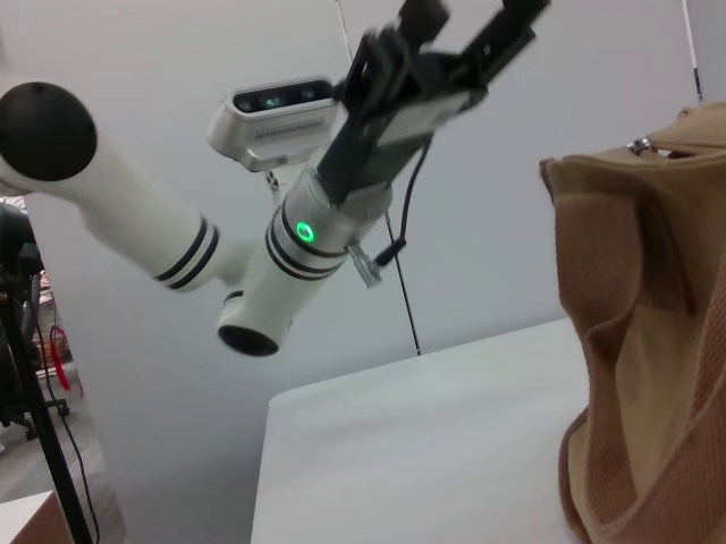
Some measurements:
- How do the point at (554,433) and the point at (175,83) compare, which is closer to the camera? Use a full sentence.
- Looking at the point at (554,433) and the point at (175,83), what sits nearer the lens is the point at (554,433).
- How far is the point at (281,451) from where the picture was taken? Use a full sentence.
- In camera coordinates, the point at (281,451) has a depth of 622 millimeters.
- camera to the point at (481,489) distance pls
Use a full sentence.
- The distance from the camera to the point at (481,489) is 466 millimeters.
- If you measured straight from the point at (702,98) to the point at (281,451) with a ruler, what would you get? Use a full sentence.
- The point at (702,98) and the point at (281,451) are 629 millimeters apart.
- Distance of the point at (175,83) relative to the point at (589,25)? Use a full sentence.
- The actual distance between the point at (589,25) and the point at (175,83) is close to 480 millimeters.
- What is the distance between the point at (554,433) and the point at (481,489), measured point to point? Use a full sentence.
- The real-world distance between the point at (554,433) and the point at (481,489) is approximately 92 millimeters.
